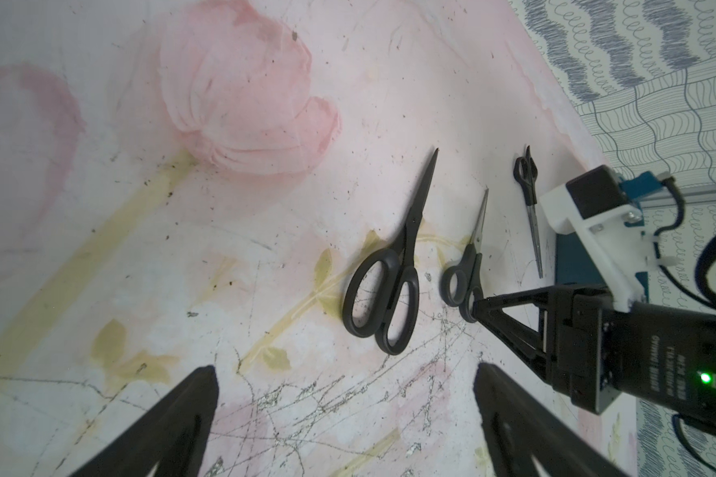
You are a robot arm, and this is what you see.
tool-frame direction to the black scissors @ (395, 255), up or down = down
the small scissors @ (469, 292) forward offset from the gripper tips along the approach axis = 14 cm
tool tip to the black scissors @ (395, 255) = 13 cm
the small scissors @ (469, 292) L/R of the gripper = right
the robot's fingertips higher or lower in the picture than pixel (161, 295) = lower
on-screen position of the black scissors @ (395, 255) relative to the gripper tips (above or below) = above
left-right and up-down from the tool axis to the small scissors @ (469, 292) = right 12 cm and down 8 cm
